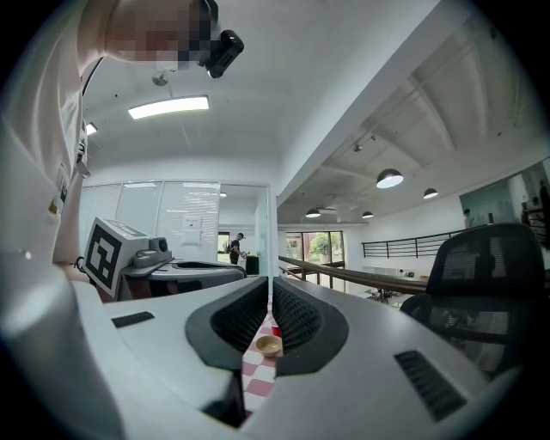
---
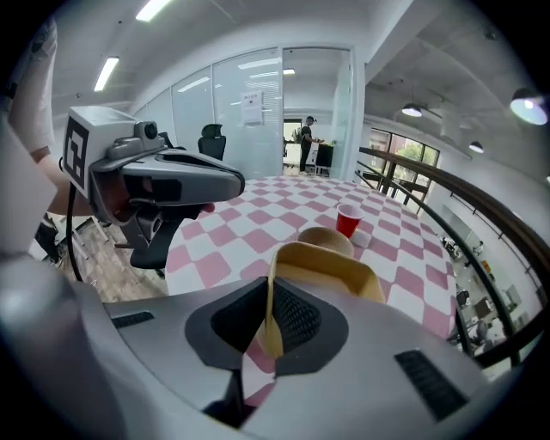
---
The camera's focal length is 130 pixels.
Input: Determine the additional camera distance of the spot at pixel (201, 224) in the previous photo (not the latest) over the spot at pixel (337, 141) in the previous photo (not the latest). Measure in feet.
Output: 3.2 feet
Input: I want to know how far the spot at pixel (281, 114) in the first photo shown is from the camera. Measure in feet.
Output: 6.6 feet
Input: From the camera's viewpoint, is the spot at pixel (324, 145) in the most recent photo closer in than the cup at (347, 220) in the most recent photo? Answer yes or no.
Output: no
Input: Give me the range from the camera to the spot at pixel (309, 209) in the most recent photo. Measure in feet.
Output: 1.5 feet
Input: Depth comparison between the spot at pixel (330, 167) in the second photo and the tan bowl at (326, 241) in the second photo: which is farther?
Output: the spot at pixel (330, 167) in the second photo
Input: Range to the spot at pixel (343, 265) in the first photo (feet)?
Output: 19.4 feet
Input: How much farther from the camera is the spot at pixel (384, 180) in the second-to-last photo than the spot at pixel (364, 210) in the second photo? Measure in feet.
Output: 4.2 feet
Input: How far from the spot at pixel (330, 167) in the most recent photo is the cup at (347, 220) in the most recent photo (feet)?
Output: 8.3 feet
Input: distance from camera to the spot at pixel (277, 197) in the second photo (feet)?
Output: 1.8 feet
